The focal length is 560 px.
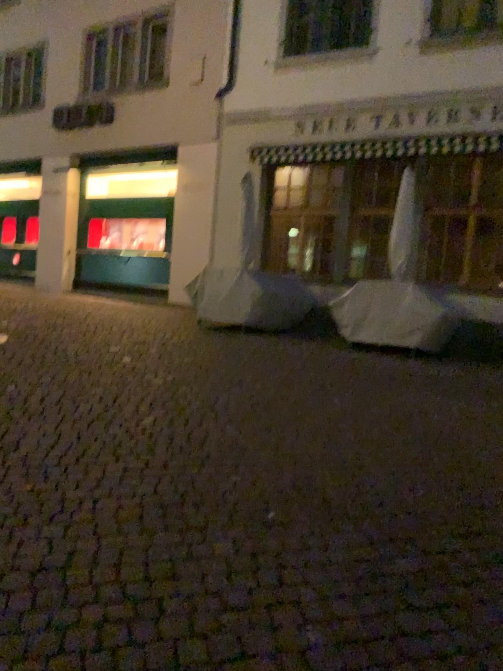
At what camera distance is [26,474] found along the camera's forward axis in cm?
291

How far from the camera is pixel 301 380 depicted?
4.62 m

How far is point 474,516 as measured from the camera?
2766mm

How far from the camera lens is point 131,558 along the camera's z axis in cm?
225

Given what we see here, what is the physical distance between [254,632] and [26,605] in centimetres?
78

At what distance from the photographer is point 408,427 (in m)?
3.91

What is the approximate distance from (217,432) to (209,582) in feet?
4.89

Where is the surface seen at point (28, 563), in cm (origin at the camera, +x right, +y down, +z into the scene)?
(-85, 90, 214)

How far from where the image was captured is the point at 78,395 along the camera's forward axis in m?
4.29

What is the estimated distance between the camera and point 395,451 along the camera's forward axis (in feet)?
11.7

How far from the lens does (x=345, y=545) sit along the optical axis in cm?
249

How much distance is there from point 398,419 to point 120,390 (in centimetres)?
213

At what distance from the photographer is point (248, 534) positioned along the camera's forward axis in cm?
252

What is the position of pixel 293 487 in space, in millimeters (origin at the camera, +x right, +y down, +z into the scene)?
(233, 864, 3025)

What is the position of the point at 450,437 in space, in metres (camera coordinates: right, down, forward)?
(1.37, 0.75, 3.81)

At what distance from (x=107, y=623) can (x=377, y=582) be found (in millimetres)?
1044

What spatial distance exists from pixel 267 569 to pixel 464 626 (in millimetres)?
751
